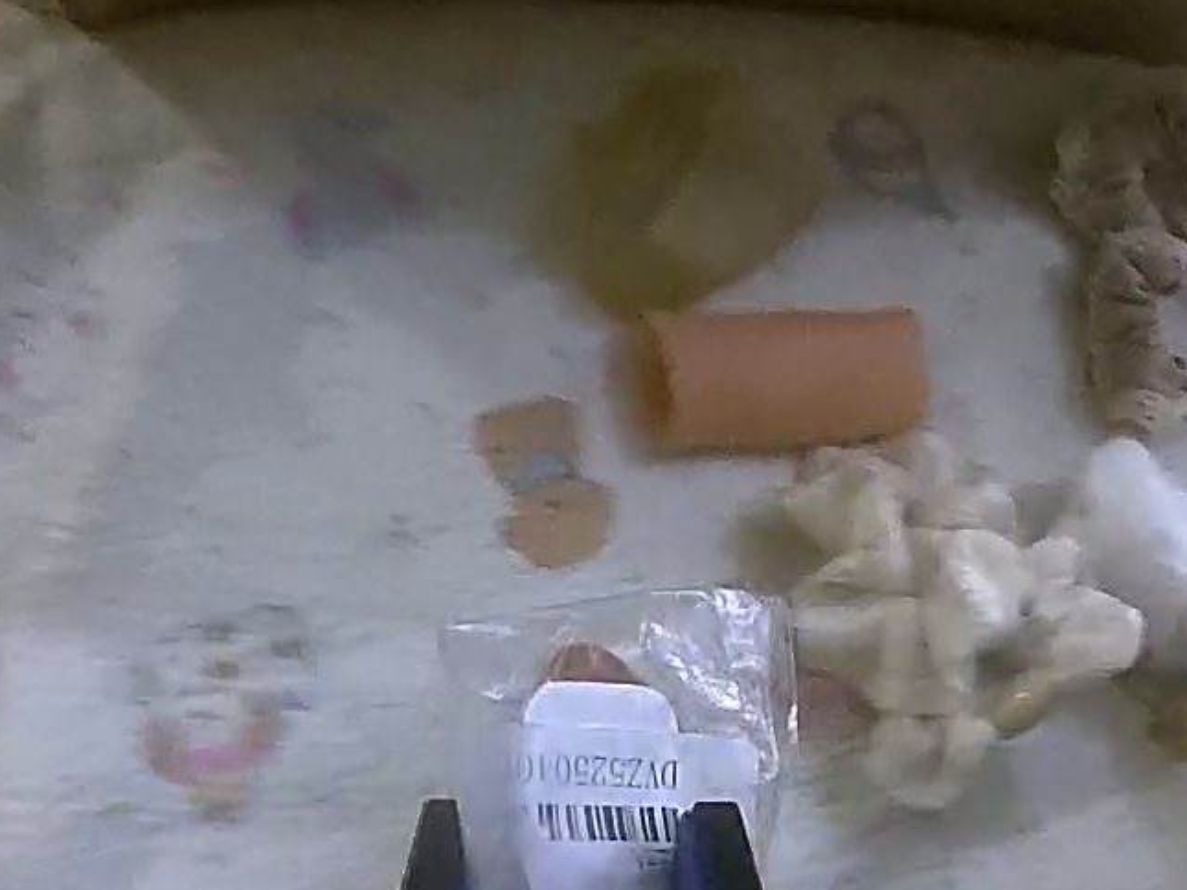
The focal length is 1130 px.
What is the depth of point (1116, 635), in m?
0.164
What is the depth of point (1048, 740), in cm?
17.9
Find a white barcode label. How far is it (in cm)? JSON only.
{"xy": [616, 756], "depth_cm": 12.4}
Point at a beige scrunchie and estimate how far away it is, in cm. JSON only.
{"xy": [1173, 278], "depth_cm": 19.8}
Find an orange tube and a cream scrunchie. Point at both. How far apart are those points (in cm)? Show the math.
Orange tube: at (785, 377), depth ≈ 18.8 cm
Cream scrunchie: at (934, 616), depth ≈ 16.6 cm
Difference across the image ≈ 4.3 cm
Depth difference = 18.8 - 16.6 = 2.2 cm
Total distance = √(difference across the image² + depth difference²) = √(4.3² + 2.2²) = 4.8 cm
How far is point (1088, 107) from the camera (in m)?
0.219
